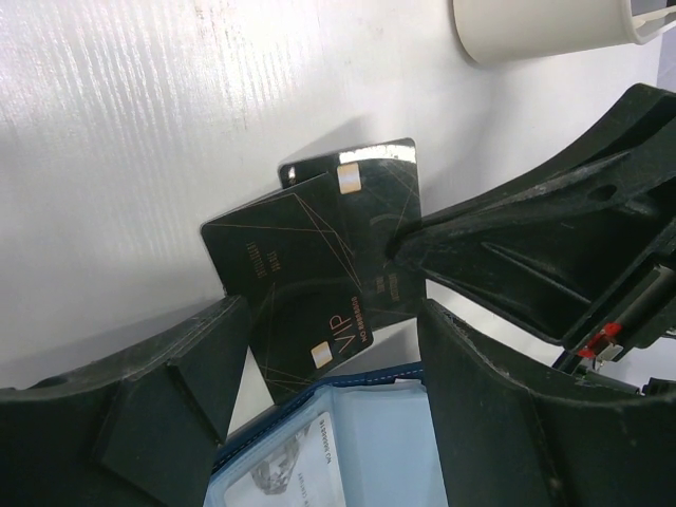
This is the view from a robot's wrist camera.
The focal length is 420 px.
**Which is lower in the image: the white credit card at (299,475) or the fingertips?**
the white credit card at (299,475)

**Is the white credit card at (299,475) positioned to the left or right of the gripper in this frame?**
left

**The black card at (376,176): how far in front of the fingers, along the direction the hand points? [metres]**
0.049

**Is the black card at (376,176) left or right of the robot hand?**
right

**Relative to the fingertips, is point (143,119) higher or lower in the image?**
higher

